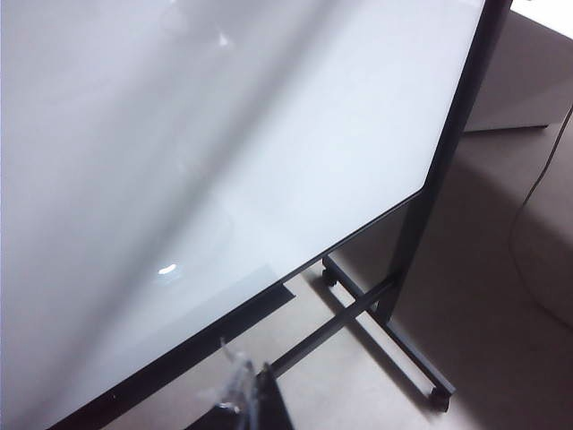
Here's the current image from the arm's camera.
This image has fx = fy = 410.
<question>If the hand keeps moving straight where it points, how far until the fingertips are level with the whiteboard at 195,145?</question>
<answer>It's 26.9 centimetres.</answer>
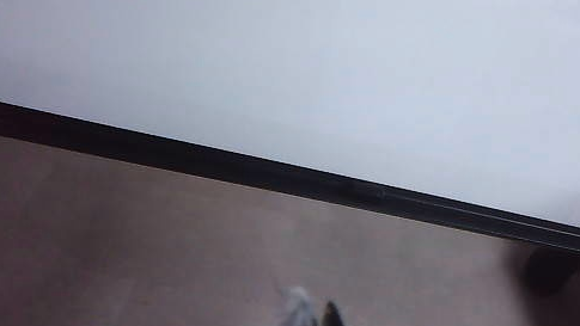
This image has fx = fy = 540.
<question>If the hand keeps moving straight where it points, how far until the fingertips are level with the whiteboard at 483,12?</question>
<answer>It's 35.9 centimetres.</answer>
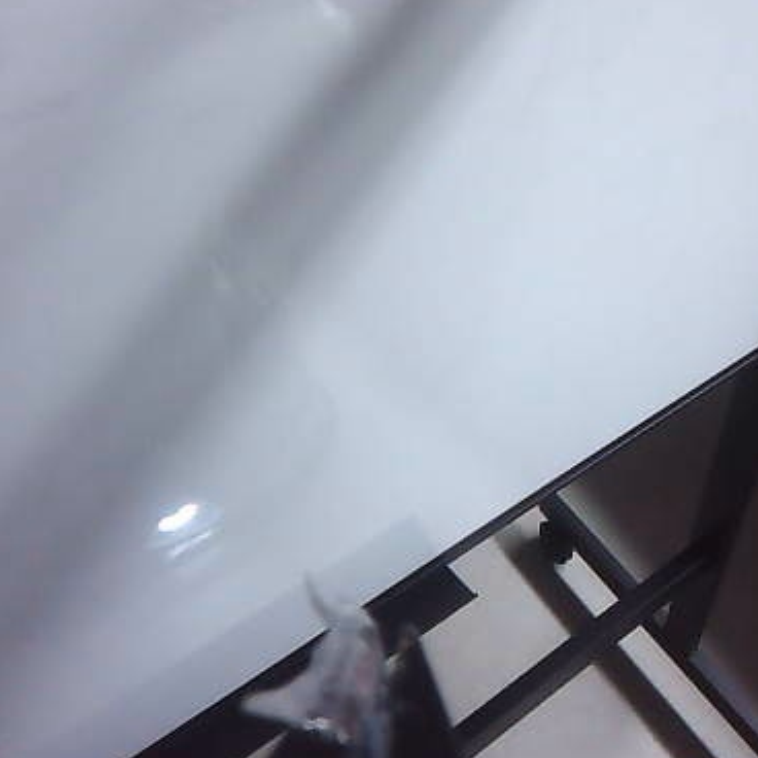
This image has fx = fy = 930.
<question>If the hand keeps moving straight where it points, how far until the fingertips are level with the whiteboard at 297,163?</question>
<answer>It's 26.2 centimetres.</answer>
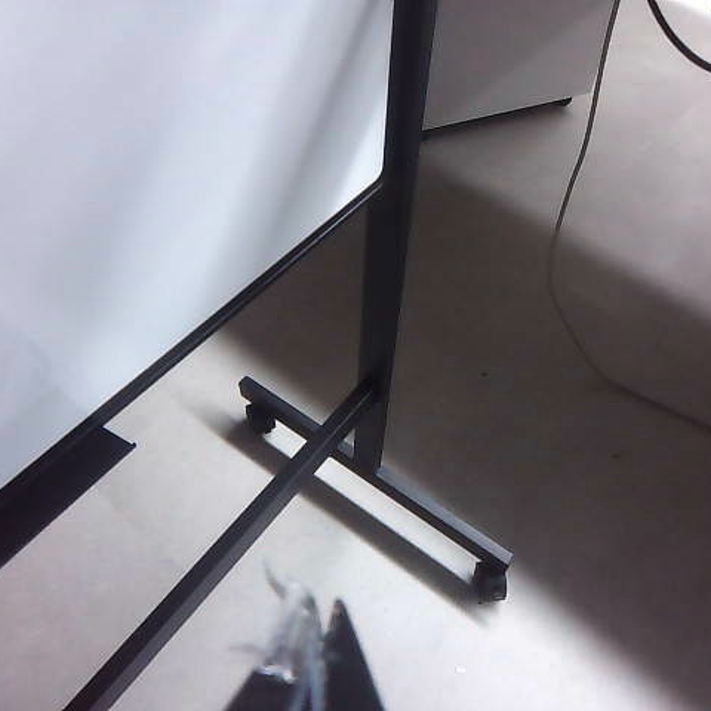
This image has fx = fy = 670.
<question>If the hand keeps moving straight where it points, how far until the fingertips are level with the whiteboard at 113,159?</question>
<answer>It's 27.1 centimetres.</answer>
